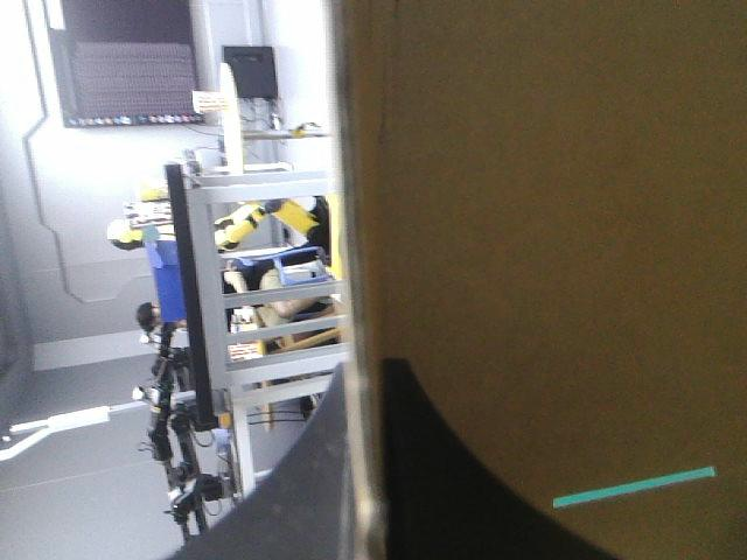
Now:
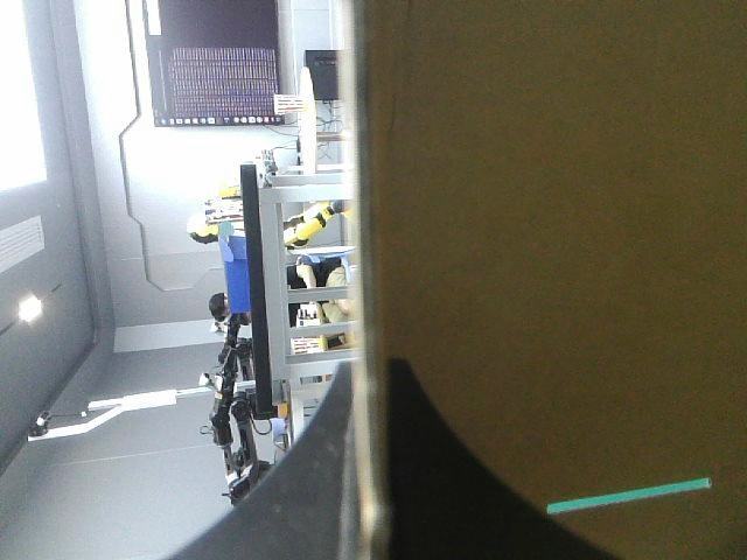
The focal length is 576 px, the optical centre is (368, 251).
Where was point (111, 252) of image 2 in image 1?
[23, 265]
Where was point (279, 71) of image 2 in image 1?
[195, 68]
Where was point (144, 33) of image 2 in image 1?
[46, 30]
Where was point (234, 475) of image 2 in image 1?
[176, 491]
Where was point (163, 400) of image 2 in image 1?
[95, 418]
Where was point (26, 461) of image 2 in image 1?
out of view
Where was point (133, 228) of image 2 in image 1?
[47, 237]
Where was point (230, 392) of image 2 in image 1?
[167, 405]
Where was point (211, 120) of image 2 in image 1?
[126, 120]
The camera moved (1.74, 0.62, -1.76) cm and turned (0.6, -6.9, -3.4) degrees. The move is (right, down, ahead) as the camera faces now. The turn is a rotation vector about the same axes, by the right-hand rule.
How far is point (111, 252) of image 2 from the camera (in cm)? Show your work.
In image 1: (23, 265)
Lens distortion: small
With the camera's turn undone = (23, 265) rotated by (-0.6, 6.9, 3.4) degrees = (111, 253)
Parallax in y = 253 − 252 = 1 px, too small to triangulate
Depth ≈ 407.4 cm
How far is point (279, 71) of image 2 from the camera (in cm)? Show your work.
In image 1: (195, 68)
Lens distortion: small
With the camera's turn undone = (195, 68) rotated by (-0.6, 6.9, 3.4) degrees = (279, 72)
Parallax in y = 72 − 71 = 1 px, too small to triangulate
Depth ≈ 400.9 cm
